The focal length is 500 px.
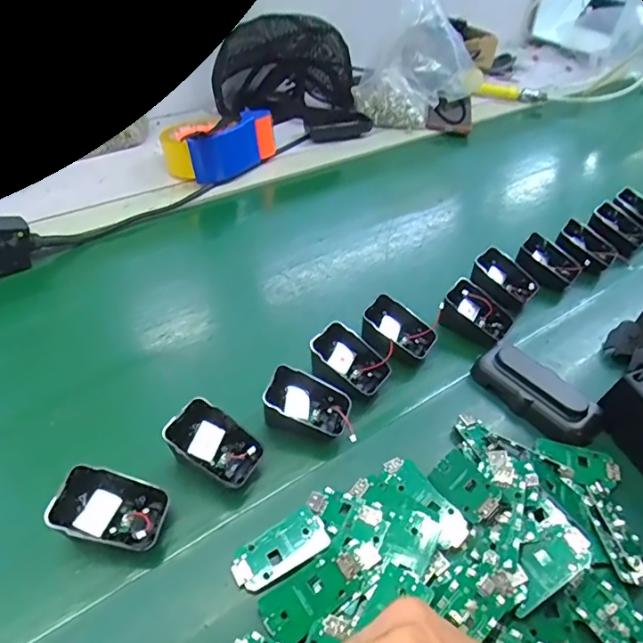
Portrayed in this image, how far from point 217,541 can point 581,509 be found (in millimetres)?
257

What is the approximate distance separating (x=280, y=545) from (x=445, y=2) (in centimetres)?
162.0

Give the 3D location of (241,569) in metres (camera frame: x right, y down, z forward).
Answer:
(-0.051, 0.160, 0.320)

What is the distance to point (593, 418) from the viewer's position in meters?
0.415

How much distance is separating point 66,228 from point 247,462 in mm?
386

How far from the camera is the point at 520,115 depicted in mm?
1032

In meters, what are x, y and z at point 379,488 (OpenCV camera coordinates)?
(0.042, 0.120, 0.359)

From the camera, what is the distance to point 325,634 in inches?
11.53

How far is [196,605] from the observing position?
1.009 ft

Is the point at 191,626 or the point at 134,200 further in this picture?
the point at 134,200

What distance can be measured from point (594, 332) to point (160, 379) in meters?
0.471

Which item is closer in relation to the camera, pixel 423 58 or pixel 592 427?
pixel 592 427

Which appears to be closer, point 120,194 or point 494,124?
point 120,194

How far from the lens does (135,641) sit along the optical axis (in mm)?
293

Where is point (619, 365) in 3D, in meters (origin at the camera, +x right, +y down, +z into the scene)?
(0.285, 0.042, 0.477)

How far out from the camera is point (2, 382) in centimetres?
49.3

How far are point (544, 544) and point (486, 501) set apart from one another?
0.142ft

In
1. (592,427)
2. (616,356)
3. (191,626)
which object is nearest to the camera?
(191,626)

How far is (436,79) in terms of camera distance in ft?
2.592

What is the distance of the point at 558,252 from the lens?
575 millimetres

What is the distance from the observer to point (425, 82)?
81.3cm

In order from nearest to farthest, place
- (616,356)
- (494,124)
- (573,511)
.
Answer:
(573,511) → (616,356) → (494,124)

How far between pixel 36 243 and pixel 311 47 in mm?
574
